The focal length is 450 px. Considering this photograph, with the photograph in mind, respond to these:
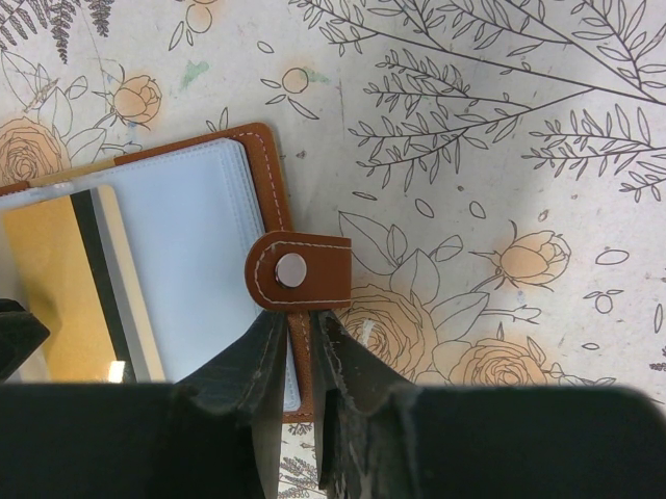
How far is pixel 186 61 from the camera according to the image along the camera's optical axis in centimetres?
14.8

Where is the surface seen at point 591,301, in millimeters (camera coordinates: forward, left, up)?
(138, -76, -16)

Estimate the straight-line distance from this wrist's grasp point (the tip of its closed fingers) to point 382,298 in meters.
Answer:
0.028

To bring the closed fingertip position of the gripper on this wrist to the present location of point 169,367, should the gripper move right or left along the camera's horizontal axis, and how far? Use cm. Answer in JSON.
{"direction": "left", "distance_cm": 4.7}

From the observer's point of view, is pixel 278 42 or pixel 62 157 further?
pixel 62 157

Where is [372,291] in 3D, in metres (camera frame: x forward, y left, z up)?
(0.149, -0.012, -0.014)

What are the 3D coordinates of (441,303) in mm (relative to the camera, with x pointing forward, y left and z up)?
(146, -34, -17)

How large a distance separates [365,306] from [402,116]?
0.061 m

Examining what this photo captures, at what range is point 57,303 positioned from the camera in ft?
0.528

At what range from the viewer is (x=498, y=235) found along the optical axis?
13.9 cm

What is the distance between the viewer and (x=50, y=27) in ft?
0.508

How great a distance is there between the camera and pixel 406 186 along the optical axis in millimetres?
142

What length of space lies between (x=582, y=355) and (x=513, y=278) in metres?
0.031

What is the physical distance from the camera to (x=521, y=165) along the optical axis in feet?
0.442

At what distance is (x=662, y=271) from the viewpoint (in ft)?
0.436

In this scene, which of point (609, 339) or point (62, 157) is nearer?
point (609, 339)

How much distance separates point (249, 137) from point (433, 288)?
0.246 ft

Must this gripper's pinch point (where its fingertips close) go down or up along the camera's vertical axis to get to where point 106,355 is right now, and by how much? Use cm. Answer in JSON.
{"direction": "down", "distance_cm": 1.9}

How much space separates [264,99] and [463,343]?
10.1 cm

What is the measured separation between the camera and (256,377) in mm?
82

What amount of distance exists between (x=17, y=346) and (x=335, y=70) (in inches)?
5.52

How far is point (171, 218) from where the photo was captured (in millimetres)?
147

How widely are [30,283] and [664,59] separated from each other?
0.215m

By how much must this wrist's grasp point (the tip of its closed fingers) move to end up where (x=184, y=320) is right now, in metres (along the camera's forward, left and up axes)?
(0.004, 0.040, -0.005)
